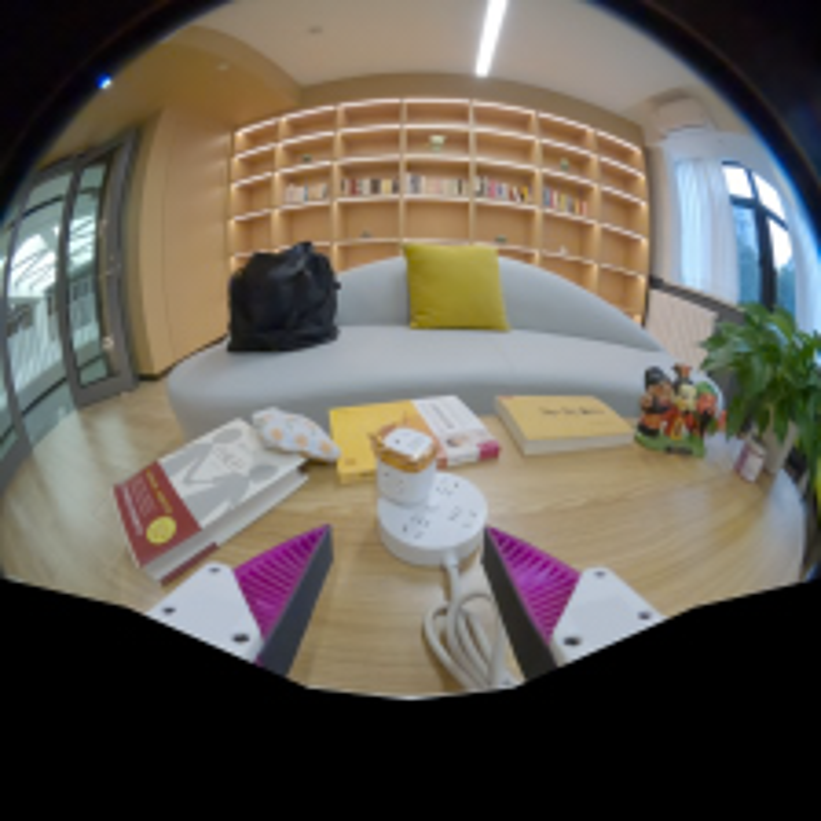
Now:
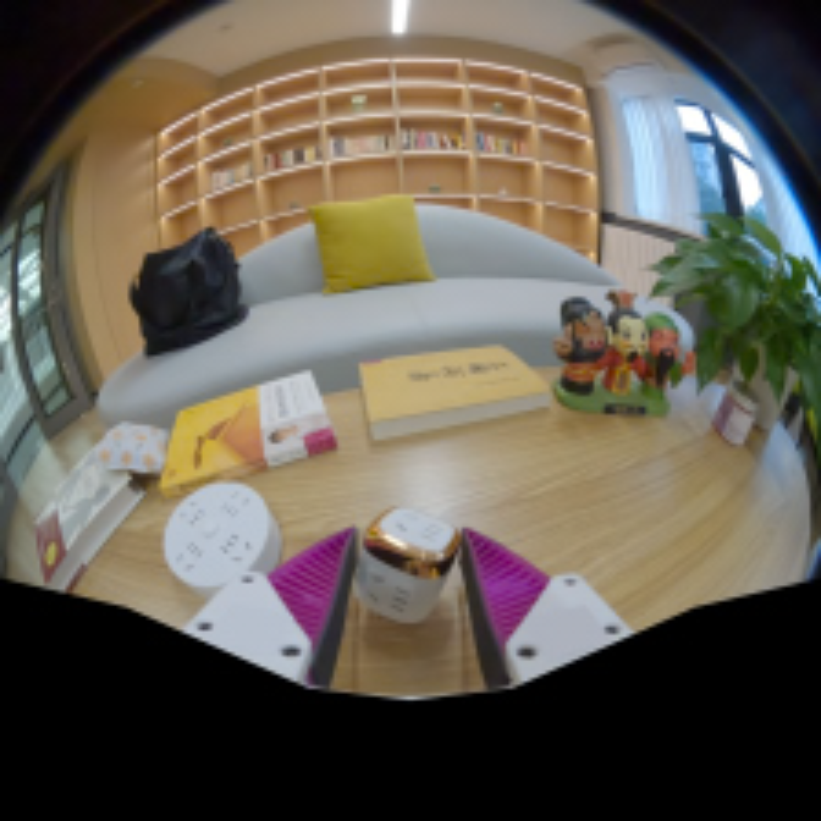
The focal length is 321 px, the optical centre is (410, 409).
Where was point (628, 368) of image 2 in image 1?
[682, 421]
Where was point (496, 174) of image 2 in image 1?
[558, 231]
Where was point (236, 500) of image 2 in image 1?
[446, 484]
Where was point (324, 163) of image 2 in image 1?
[400, 197]
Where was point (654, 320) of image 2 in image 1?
[701, 387]
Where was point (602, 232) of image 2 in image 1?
[649, 297]
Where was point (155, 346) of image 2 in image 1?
[242, 344]
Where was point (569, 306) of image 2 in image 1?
[650, 373]
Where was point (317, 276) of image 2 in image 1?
[403, 310]
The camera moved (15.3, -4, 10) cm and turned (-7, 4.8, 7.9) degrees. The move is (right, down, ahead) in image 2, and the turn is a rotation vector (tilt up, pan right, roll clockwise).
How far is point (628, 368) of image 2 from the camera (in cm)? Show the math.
Same point in image 1: (682, 421)
Lens distortion: too large to triangulate
Estimated depth ≈ 32.2 cm
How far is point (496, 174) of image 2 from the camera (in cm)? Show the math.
Same point in image 1: (558, 231)
Lens distortion: too large to triangulate
Estimated depth ≈ 207.5 cm
